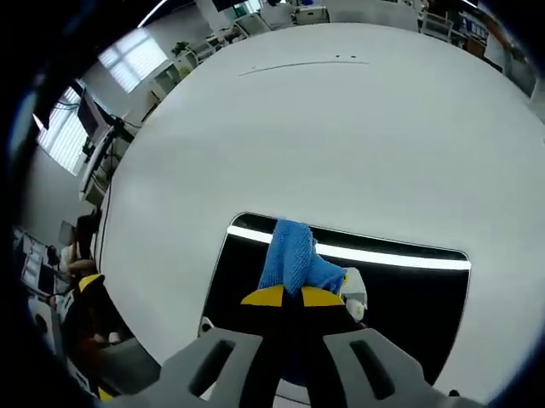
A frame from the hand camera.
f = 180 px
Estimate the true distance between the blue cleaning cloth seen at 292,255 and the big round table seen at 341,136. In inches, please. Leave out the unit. 5.9
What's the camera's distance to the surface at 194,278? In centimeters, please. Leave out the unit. 16.9
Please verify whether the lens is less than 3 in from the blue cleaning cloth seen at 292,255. No.
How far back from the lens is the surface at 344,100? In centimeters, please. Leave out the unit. 21.4
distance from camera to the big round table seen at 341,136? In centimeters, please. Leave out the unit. 18.8
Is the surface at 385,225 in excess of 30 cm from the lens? No.
